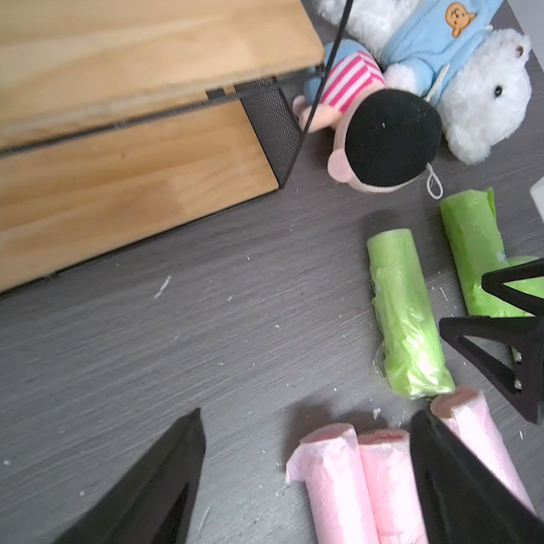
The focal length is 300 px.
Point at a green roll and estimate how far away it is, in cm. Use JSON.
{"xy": [418, 376], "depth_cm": 28.4}
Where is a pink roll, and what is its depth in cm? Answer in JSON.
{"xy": [325, 463], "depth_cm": 24.5}
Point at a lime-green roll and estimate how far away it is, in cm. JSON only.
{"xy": [470, 206], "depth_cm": 34.8}
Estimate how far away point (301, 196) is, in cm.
34.6
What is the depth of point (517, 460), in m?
0.339
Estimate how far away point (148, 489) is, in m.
0.070
